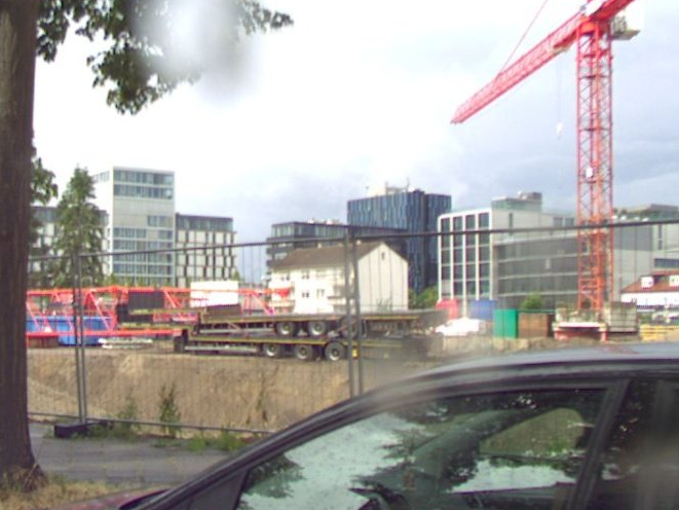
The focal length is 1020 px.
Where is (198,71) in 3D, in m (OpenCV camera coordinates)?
(-1.26, -1.56, 8.92)

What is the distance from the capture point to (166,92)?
929 centimetres

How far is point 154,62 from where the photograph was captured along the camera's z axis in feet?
28.5

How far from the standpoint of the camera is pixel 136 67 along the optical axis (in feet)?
30.2

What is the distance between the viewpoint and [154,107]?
9.21 m

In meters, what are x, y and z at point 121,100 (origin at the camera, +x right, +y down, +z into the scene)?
(-2.12, -1.45, 9.68)

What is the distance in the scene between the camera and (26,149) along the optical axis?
708 centimetres

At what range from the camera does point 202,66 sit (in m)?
9.28

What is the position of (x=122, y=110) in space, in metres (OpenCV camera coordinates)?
(-1.99, -1.27, 9.11)

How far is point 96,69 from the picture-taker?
9453 mm

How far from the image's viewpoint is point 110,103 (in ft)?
31.8

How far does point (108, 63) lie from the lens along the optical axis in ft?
31.5
